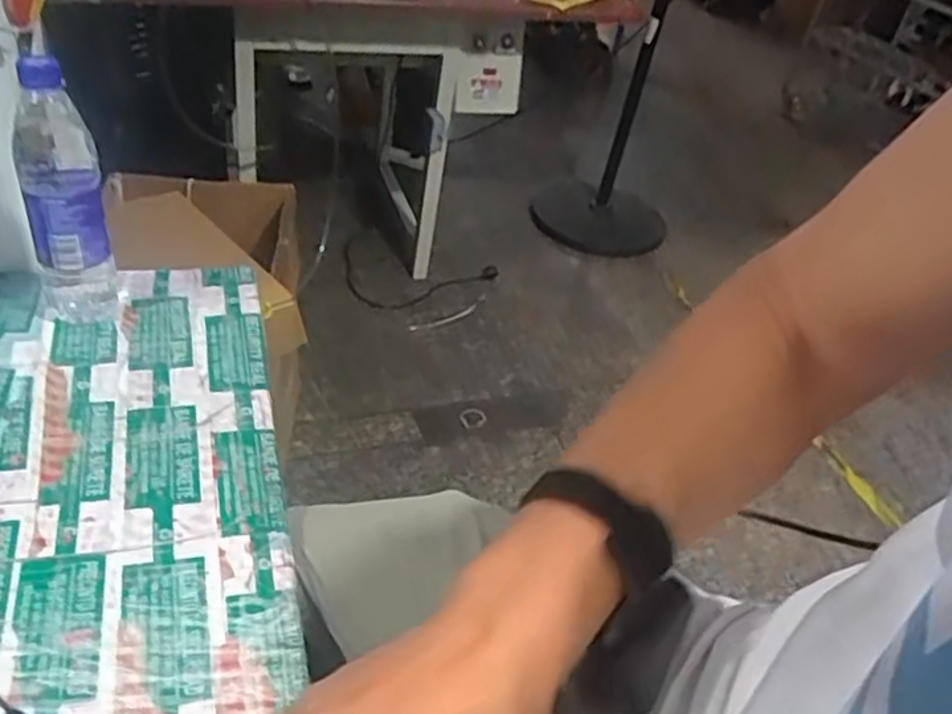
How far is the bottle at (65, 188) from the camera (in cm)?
69.5
